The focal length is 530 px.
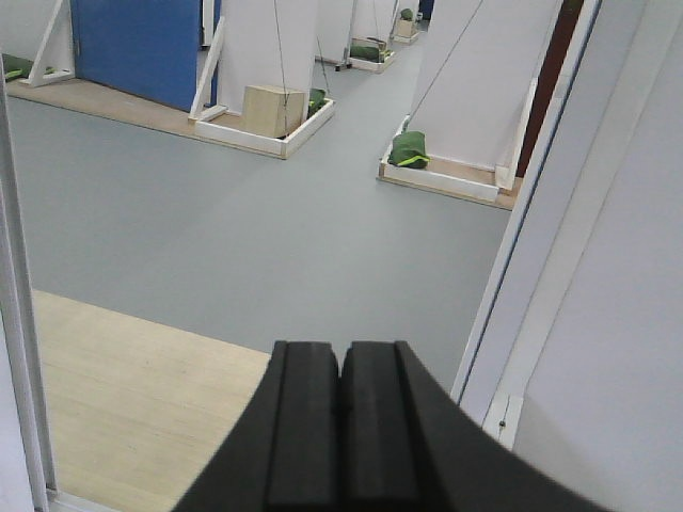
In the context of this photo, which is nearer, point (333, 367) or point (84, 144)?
point (333, 367)

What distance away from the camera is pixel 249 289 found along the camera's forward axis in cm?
170.3

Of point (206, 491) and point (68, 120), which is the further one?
point (68, 120)

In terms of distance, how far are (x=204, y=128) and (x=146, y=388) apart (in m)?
1.913

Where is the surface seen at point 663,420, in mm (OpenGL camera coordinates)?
(337, -191, -552)

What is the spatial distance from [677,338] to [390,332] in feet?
3.749

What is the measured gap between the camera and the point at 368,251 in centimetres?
206.1

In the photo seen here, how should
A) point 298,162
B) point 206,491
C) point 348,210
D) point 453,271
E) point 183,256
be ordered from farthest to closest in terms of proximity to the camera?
point 298,162, point 348,210, point 453,271, point 183,256, point 206,491

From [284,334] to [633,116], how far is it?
1.269 meters

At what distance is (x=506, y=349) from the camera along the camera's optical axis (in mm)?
551

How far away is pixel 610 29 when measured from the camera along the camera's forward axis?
0.418 metres

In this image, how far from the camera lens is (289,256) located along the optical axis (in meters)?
1.929

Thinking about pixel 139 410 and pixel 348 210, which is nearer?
pixel 139 410

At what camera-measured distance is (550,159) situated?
0.467 meters

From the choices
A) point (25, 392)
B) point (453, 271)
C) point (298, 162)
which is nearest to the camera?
point (25, 392)

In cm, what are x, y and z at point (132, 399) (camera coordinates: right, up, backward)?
(-47.2, -37.2, -122.1)

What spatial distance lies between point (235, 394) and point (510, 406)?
0.848m

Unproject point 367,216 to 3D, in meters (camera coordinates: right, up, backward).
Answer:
(0.129, 0.098, -2.359)

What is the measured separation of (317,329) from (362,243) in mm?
612

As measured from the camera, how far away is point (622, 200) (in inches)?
18.44

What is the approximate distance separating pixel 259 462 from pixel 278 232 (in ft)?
6.627

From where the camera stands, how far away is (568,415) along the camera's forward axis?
57.3cm

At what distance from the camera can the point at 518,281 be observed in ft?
1.689
